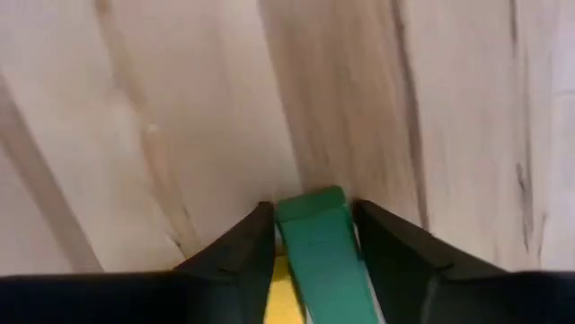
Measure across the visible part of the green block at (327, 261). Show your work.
Physical span ~ 2.1 cm
Opposite edges: (294, 271), (356, 254)
Span in pixels = sqrt((356 - 294)**2 + (271 - 254)**2) = 64 px
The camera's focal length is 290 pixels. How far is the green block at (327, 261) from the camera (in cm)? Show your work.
Distance = focal length * physical span / span in pixels = 290 * 2.1 / 64 = 9.5 cm
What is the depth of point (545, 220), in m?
0.11
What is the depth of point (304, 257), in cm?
9.6
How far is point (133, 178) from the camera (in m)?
0.10
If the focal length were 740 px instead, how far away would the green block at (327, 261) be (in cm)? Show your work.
Distance = focal length * physical span / span in pixels = 740 * 2.1 / 64 = 24.3 cm
